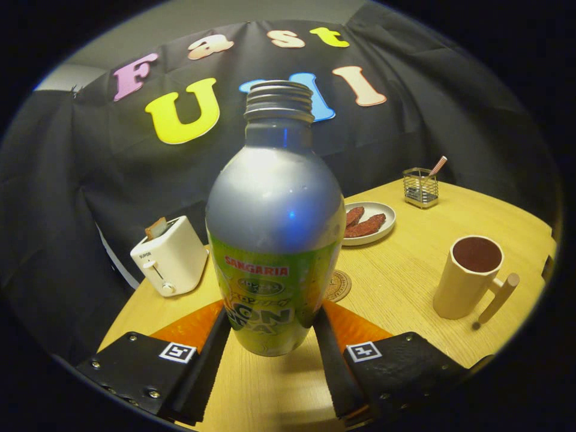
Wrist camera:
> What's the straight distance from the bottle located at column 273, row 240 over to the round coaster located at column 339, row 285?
305 millimeters
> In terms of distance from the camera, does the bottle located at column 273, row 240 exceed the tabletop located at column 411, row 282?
no
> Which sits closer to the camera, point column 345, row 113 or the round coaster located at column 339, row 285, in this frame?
the round coaster located at column 339, row 285
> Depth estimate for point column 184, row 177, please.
669 millimeters
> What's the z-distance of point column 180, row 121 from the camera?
610 millimeters
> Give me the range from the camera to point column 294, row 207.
68 millimeters
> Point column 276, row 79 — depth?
641 millimeters
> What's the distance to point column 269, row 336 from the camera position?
102 millimeters
